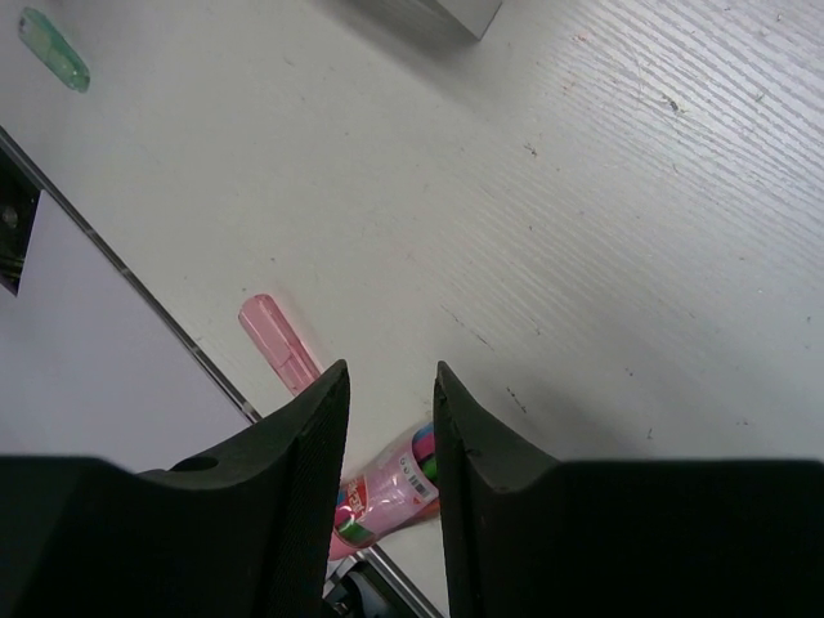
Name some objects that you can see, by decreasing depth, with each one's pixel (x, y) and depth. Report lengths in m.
1. green translucent object: [35, 30], 0.394 m
2. pink tube: [260, 316], 0.330 m

